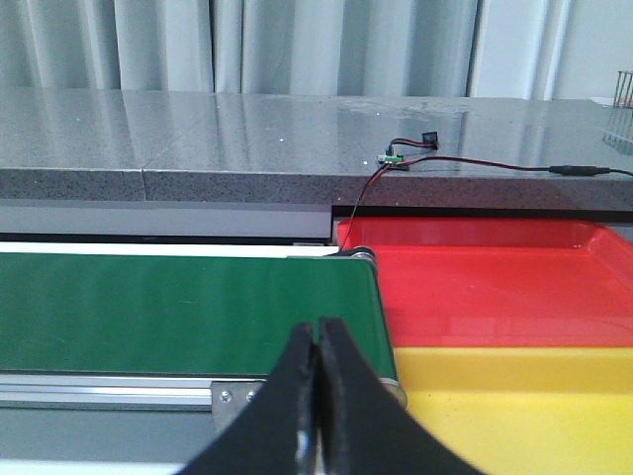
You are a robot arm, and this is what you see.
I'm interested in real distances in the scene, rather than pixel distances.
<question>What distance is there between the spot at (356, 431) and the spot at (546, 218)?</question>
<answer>about 59.8 cm</answer>
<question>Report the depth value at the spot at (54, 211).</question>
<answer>about 59.0 cm</answer>
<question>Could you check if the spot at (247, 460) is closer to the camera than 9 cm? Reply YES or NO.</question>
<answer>YES</answer>
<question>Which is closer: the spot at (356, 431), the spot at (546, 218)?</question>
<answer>the spot at (356, 431)</answer>
